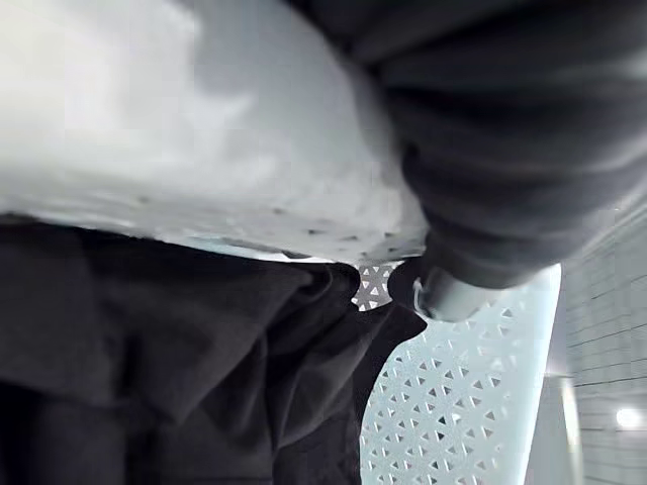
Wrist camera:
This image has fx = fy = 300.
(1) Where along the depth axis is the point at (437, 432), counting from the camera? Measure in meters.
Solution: ~0.161 m
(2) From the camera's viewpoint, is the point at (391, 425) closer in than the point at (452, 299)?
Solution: nope
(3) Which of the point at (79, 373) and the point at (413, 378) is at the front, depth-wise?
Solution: the point at (79, 373)
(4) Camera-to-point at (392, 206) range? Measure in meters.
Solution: ~0.075 m
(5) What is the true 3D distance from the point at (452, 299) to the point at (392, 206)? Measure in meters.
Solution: ~0.037 m
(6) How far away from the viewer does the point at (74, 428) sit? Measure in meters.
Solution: ~0.060 m
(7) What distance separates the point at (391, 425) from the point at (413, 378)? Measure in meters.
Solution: ~0.032 m
